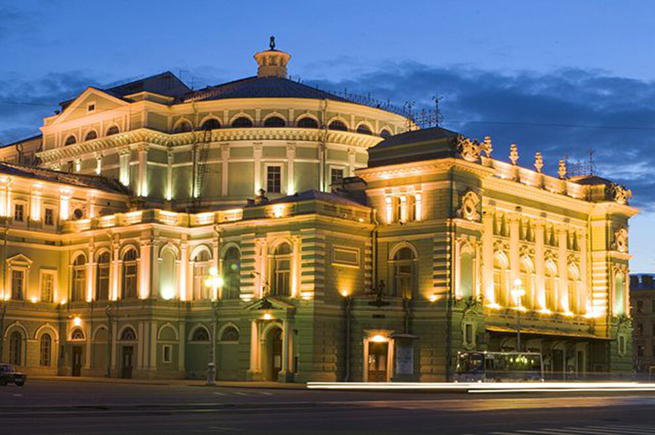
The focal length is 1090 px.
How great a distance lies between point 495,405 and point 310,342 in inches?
1286

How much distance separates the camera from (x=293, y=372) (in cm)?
7806

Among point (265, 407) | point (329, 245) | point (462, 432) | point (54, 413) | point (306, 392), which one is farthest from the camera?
point (329, 245)

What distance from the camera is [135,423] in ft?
105

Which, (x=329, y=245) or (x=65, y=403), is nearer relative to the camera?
(x=65, y=403)

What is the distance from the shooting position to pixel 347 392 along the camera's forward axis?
6144 centimetres

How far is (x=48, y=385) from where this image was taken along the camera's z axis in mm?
65312

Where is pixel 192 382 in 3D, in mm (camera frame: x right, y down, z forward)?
(-9689, 11858, 78438)

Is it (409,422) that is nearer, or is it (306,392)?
(409,422)

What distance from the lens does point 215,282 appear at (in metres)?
73.2

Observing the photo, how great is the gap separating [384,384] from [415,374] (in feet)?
47.0

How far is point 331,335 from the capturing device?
261 feet

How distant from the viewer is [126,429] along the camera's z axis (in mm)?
29516

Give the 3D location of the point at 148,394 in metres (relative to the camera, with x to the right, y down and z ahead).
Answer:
(-8.91, 8.78, 54.19)

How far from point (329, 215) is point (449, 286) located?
10.2m

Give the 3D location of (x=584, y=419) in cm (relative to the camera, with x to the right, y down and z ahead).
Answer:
(886, 697, 3756)

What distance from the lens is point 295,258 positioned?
79625 mm

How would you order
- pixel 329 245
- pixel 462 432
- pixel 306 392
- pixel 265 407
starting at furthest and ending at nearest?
pixel 329 245
pixel 306 392
pixel 265 407
pixel 462 432

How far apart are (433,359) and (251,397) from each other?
2937 cm

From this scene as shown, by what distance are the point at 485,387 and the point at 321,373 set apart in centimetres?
1759

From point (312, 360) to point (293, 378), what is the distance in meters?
1.84

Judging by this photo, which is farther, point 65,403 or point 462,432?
point 65,403

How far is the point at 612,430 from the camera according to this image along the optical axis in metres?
32.2
